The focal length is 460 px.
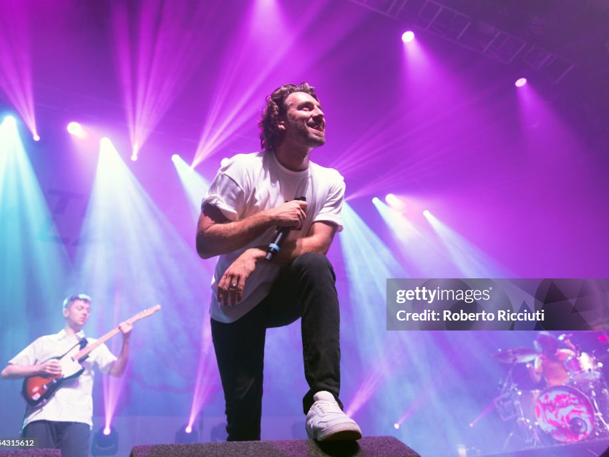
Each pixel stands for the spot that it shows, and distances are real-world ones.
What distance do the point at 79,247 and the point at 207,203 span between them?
15.0 feet

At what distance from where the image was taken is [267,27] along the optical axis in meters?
5.54

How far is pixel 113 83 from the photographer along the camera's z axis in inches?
214

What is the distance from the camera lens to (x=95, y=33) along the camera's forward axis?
5.10 m

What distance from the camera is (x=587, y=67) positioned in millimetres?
5860

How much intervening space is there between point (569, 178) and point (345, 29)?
12.3 ft

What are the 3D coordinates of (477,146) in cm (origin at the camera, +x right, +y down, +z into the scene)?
(254, -121, 661)

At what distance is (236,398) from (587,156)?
6623 millimetres

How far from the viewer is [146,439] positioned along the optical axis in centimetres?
534

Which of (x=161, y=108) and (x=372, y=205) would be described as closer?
(x=161, y=108)

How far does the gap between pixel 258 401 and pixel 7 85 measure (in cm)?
505

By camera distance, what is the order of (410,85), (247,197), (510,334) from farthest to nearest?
(510,334), (410,85), (247,197)

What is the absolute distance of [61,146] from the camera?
5.59 m

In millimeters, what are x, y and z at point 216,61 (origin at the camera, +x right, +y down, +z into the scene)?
(-1071, -2041, 5629)

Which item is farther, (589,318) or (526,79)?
(526,79)

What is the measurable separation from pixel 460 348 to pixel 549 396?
1887 mm

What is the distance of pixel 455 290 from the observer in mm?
5832

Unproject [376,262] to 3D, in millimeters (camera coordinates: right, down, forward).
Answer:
(1142, 543, 7231)

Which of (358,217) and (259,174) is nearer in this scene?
(259,174)

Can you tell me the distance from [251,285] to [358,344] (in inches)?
218

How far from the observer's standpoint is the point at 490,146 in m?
6.59

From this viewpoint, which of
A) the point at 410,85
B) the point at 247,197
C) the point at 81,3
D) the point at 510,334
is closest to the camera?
the point at 247,197

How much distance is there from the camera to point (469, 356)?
7.11 meters
